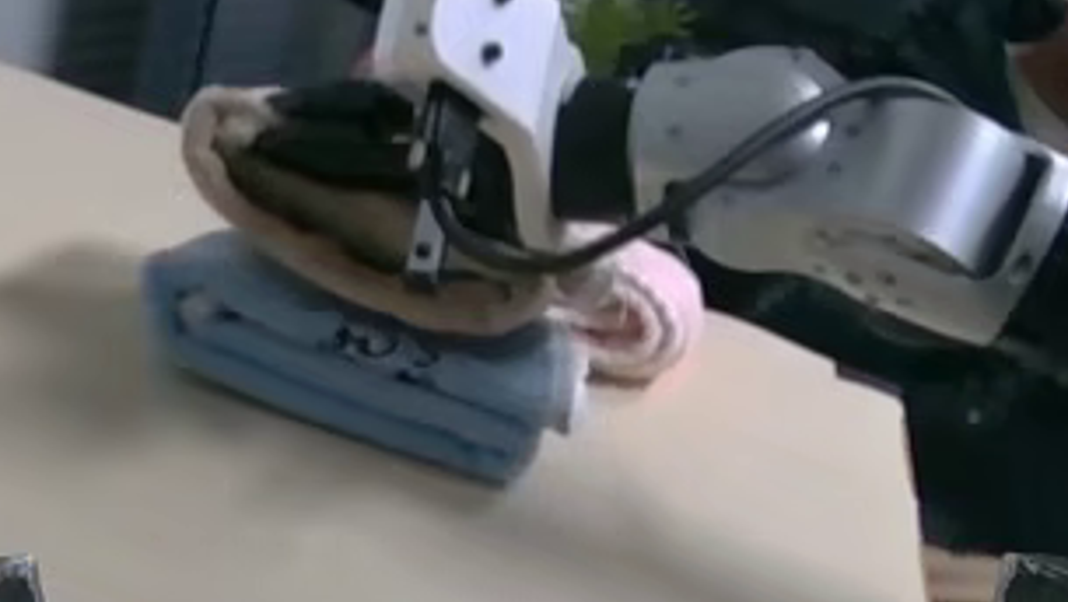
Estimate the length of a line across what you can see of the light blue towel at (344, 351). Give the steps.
Actual span ≈ 15.5 cm
Edge pixels: (143, 294), (571, 416)
Span in pixels = √((571 − 143)² + (416 − 294)²) = 445 px
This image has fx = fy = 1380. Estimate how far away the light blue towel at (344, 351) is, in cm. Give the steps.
Depth = focal length × actual span ÷ span in pixels = 1380 × 15.5 ÷ 445 = 48.1 cm
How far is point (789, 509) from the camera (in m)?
0.55
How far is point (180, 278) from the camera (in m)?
0.48
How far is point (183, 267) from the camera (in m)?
0.48
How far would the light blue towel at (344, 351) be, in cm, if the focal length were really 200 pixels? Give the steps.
Depth = focal length × actual span ÷ span in pixels = 200 × 15.5 ÷ 445 = 7.0 cm
